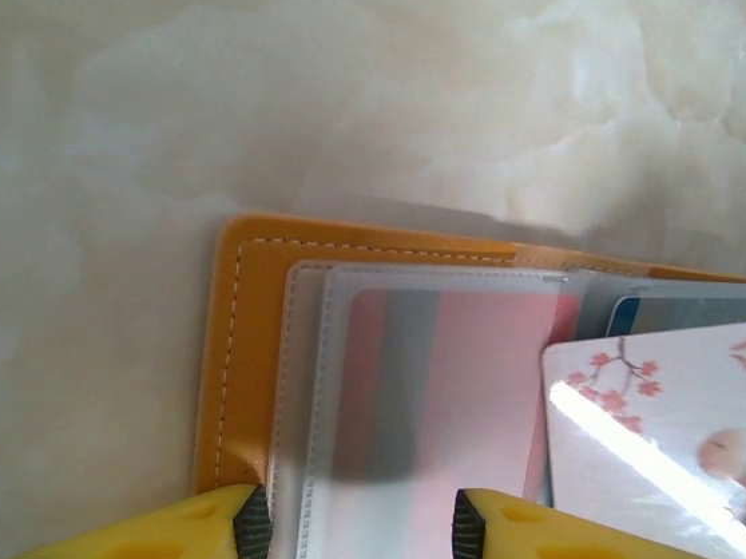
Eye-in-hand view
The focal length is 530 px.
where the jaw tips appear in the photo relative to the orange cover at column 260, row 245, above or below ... below
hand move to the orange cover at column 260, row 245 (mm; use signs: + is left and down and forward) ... [15, -47, 7]
